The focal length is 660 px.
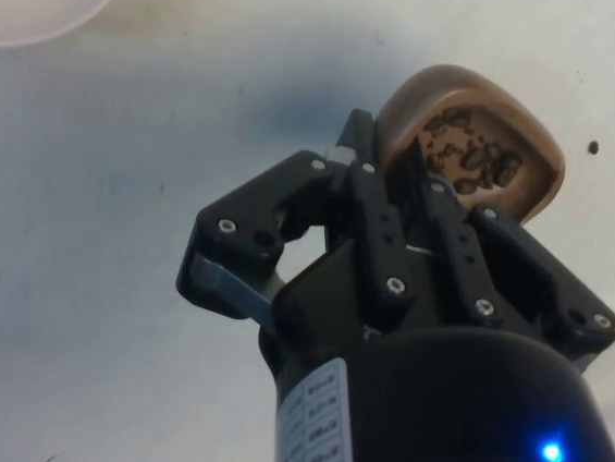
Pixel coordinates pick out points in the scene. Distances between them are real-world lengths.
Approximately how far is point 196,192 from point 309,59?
97mm

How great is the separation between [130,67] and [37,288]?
0.15m

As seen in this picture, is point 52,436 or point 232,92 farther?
point 52,436

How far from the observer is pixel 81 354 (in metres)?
0.43

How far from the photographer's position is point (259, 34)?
0.32 m

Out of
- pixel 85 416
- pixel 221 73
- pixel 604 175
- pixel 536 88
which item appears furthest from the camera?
pixel 85 416

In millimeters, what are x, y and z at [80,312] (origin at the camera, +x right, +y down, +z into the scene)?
(-140, 50, 405)

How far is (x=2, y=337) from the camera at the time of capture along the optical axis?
0.41 meters

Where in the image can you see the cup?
(475, 141)

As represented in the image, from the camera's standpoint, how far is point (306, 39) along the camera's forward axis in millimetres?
325

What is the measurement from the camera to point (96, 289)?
15.62 inches

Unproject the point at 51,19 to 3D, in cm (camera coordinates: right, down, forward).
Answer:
(-9.7, -8.1, 25.4)

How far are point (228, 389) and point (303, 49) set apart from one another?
25.2 centimetres

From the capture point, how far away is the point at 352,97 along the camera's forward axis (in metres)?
0.35

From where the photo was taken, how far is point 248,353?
45.0cm

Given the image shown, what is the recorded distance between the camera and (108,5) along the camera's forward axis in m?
0.30

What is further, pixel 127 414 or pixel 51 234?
pixel 127 414

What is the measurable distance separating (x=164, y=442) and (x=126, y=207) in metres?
0.21
